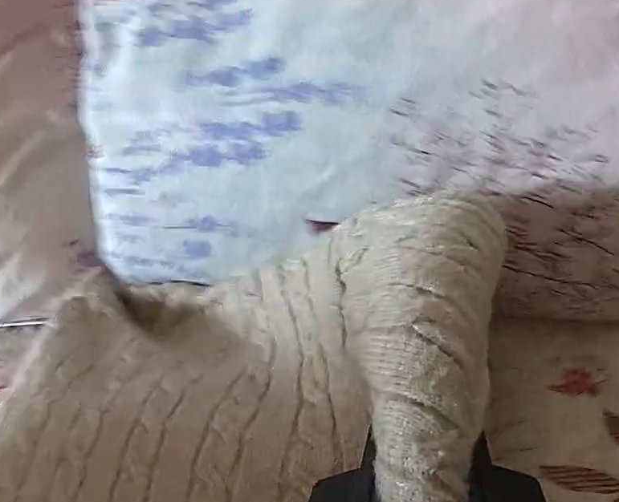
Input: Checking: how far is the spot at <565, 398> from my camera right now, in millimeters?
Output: It's about 177 mm away.
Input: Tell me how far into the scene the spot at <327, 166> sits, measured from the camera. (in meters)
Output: Somewhere near 0.187 m.
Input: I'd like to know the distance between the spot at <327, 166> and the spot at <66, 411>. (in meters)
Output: That's roughly 0.142 m.
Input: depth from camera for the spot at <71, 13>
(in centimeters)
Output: 24.3 cm or so.
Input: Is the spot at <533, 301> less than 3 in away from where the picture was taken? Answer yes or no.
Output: no
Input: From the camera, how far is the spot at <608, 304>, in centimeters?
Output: Roughly 17.3 cm.
